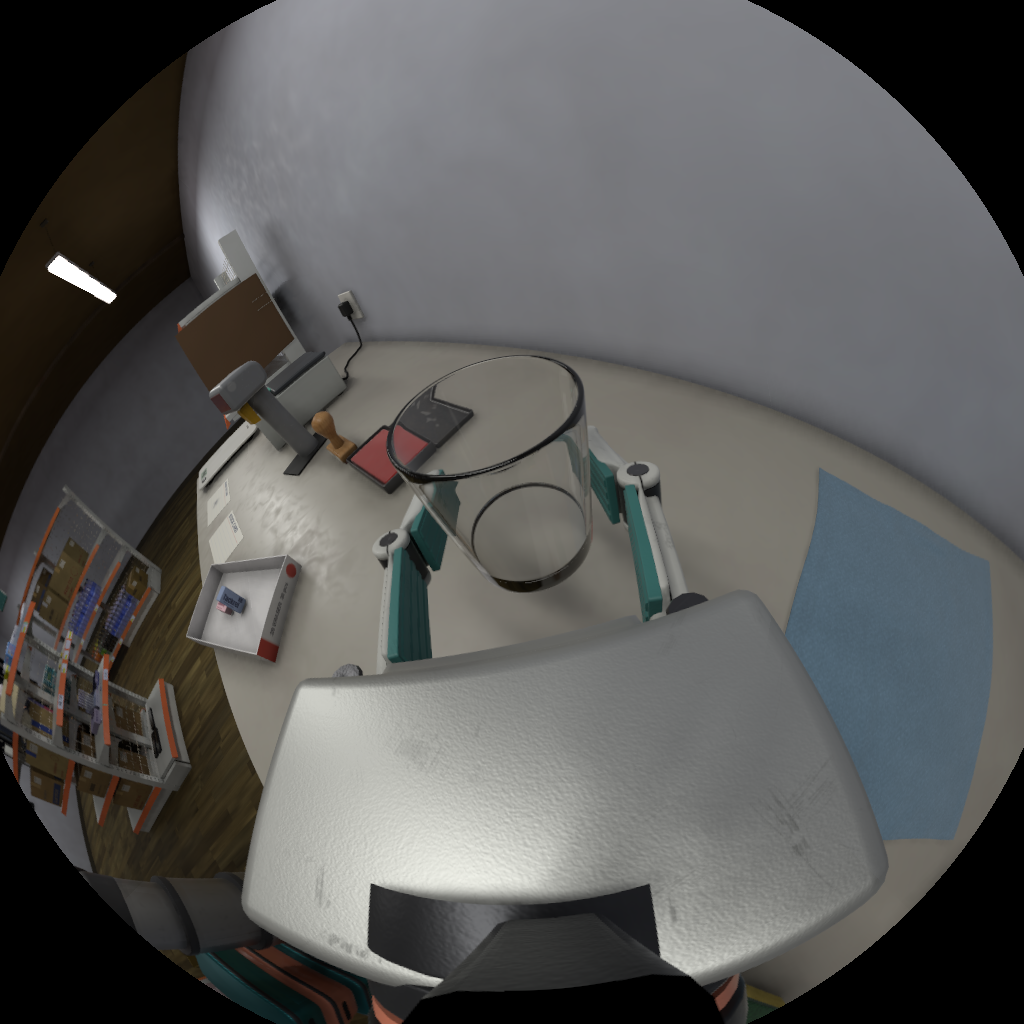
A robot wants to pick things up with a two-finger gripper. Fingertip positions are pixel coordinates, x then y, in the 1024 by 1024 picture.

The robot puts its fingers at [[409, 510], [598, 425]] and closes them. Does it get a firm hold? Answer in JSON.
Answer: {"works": true}

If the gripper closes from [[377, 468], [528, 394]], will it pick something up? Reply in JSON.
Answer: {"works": false, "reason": "slips"}

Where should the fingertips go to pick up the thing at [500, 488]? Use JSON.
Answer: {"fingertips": [[407, 496], [594, 421]]}

